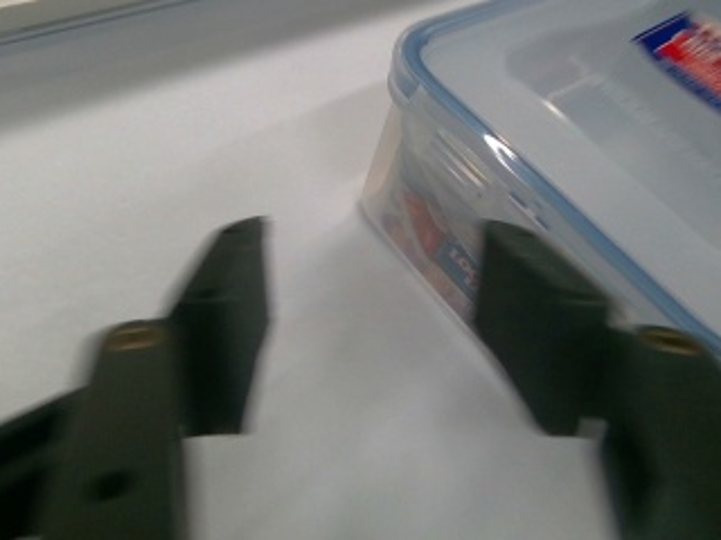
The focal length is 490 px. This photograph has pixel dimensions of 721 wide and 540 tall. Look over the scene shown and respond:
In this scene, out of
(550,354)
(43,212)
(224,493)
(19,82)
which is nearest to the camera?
(550,354)

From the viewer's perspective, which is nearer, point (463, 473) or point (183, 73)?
point (463, 473)

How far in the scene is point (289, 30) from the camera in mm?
237

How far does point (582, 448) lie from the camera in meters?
0.157

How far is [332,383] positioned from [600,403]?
84 mm

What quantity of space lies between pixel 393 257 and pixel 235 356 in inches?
4.17

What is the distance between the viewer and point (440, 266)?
0.167 m

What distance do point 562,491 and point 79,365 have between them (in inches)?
5.69

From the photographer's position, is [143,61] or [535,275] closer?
[535,275]

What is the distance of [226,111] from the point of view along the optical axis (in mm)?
198

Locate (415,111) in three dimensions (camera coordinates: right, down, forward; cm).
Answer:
(1.5, -4.4, 13.5)

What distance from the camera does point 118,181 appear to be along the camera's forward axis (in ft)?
0.549

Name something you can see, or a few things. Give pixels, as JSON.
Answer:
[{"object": "container", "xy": [629, 158]}]

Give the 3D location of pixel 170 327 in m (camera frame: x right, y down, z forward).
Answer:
(-0.029, 0.009, 0.074)

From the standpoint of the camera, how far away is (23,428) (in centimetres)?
6.4

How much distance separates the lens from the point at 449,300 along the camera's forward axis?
17.2 centimetres

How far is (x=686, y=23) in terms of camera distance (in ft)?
0.555

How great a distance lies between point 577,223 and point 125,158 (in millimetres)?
150
